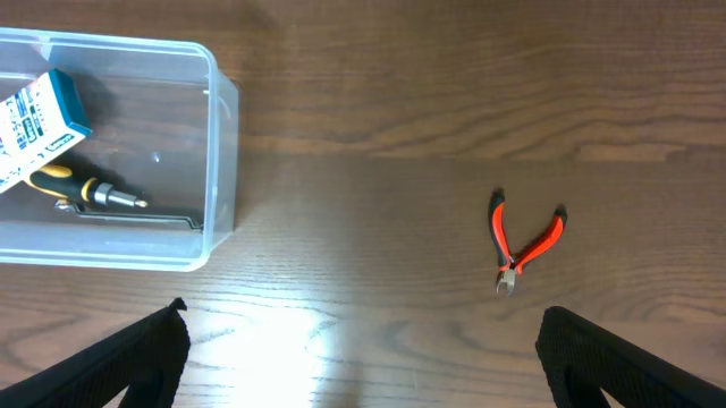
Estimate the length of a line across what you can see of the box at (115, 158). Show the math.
Actual span ≈ 18.5 cm
Edges: (110, 266), (121, 38)
Span in the image = √((121 - 110)² + (266 - 38)²) = 228 px
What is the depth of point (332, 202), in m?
0.399
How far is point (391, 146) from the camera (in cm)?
39.5
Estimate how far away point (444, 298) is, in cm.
40.9
